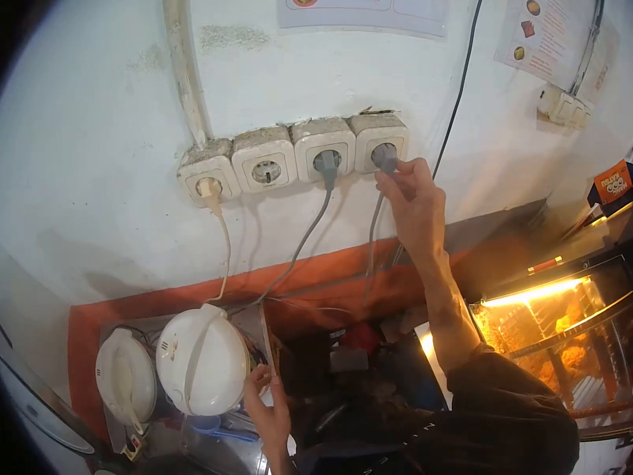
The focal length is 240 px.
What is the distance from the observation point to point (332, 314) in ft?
3.697

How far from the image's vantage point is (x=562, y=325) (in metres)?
0.265

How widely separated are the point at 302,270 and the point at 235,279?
0.613 feet

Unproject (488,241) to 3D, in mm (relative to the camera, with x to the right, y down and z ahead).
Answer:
(696, 15, 812)

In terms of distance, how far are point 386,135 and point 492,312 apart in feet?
1.766

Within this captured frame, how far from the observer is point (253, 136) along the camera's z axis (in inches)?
11.46

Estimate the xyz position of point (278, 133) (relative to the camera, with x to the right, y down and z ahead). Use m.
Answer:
(-0.051, -0.131, 0.287)

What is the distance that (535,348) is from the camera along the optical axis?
40.4cm

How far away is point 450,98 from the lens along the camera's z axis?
11.66 inches

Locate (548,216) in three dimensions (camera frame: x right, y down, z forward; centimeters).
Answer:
(94.1, -8.9, 65.2)

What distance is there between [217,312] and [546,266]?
73.4 cm

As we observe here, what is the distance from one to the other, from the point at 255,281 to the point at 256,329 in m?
0.174

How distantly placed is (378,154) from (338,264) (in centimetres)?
41.3

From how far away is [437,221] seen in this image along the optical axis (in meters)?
0.279

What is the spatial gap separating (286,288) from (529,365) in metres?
0.736

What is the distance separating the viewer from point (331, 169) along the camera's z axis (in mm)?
301

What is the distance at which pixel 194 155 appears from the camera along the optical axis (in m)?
0.281

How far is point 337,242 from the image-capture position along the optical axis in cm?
58.4
